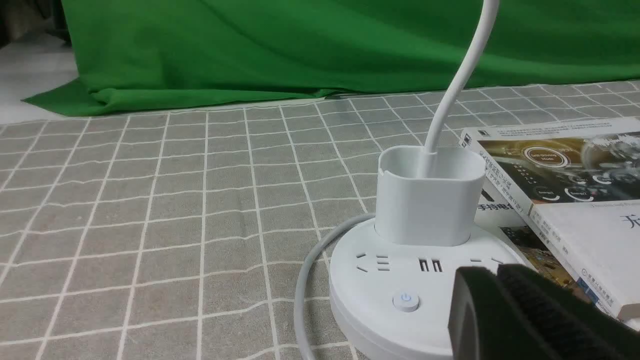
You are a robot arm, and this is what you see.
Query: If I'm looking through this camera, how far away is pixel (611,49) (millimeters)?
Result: Looking through the camera, pixel (611,49) is about 662 mm away.
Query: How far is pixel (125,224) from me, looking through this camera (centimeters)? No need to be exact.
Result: The range from the camera to pixel (125,224) is 39 cm.
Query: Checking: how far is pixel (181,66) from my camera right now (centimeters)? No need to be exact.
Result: Pixel (181,66) lies at roughly 60 cm from the camera.
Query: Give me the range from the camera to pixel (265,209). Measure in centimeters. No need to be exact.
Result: Looking through the camera, pixel (265,209) is about 41 cm away.
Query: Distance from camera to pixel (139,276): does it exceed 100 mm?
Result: Yes.
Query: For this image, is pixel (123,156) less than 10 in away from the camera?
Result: No.
